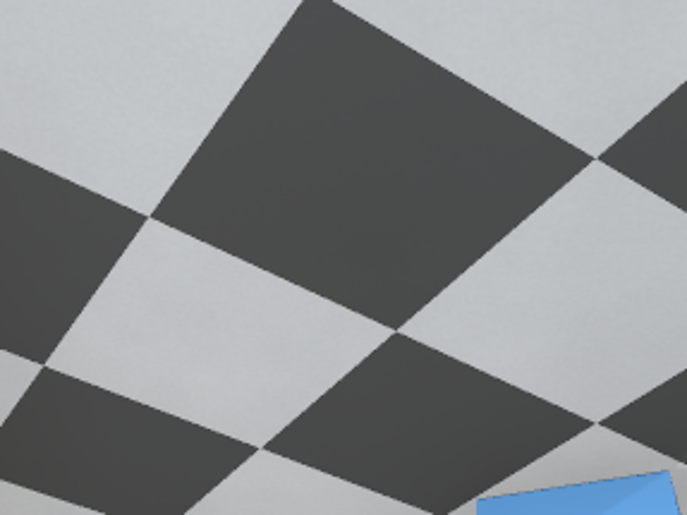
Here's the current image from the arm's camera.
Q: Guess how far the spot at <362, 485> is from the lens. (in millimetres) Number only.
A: 183
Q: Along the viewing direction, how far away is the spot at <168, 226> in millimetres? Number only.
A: 133
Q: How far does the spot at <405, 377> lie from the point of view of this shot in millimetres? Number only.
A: 157
